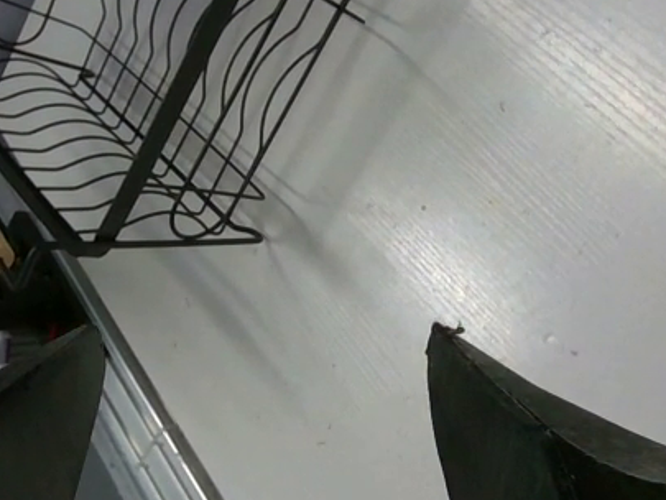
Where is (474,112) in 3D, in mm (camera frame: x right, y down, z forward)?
(84, -82, 397)

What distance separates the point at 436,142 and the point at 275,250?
146 mm

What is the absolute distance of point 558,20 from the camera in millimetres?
371

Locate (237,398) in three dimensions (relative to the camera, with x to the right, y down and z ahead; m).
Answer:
(-0.075, 0.117, 0.500)

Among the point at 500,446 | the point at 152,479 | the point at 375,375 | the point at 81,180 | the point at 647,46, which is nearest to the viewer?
the point at 500,446

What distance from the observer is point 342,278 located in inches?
17.62

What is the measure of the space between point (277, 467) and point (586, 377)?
0.234 m

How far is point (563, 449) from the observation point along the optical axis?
0.081 metres

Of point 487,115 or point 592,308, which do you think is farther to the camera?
point 487,115

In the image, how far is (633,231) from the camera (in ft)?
1.141

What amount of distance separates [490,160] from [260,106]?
187 mm

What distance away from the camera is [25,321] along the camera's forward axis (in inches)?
23.47

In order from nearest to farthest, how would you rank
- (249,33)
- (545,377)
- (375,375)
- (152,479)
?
(545,377), (375,375), (249,33), (152,479)

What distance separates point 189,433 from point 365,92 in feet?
1.012

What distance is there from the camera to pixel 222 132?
20.19 inches

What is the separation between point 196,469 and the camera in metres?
0.526

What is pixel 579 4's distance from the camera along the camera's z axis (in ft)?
1.196

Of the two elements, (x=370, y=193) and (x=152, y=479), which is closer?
(x=370, y=193)

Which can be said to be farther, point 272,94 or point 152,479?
point 152,479

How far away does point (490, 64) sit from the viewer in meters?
0.392

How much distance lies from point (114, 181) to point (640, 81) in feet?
1.422

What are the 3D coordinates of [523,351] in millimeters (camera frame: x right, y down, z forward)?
(109, 58, 378)

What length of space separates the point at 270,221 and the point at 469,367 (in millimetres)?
377
